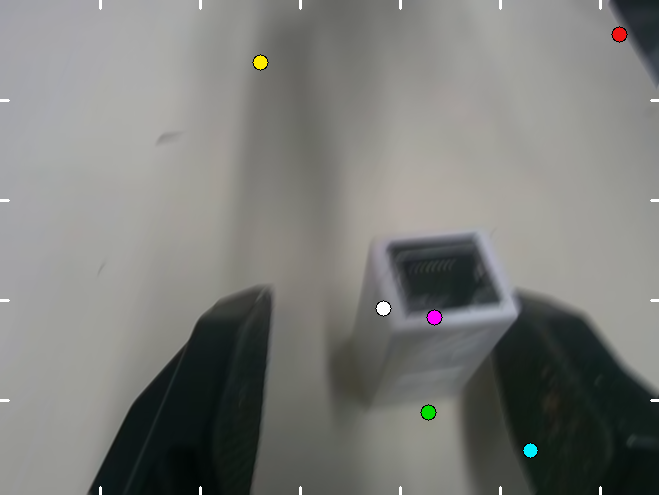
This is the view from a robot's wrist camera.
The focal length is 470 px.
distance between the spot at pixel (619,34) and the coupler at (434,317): 0.190 m
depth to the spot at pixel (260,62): 0.168 m
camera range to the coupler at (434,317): 0.073 m
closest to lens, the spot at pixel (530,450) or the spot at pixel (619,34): The spot at pixel (530,450)
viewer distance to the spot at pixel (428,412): 0.095 m
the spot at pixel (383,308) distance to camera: 0.076 m
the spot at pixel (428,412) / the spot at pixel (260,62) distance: 0.132 m
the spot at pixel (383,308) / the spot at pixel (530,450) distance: 0.035 m
